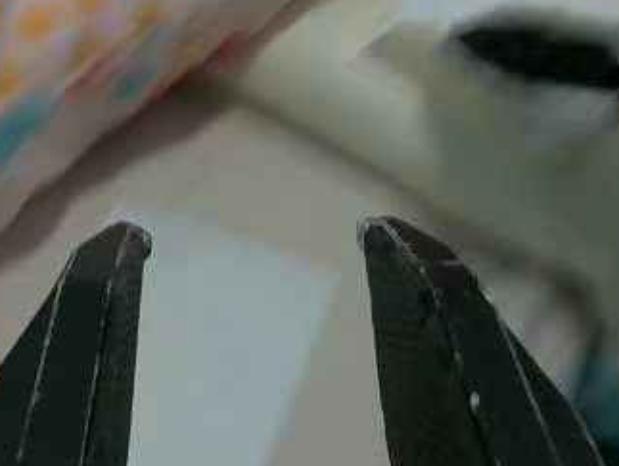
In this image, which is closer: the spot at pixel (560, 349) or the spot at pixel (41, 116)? the spot at pixel (41, 116)
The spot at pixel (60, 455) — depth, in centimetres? 6.7 cm
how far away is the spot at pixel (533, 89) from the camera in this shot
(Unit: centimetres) 29.6 cm
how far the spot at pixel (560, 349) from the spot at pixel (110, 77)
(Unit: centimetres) 21.0 cm
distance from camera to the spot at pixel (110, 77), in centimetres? 29.8 cm
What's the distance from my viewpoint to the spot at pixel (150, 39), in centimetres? 30.2 cm
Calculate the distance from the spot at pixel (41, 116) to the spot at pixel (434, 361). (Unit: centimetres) 23.1 cm
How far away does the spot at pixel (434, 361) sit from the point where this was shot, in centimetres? 8.6 cm
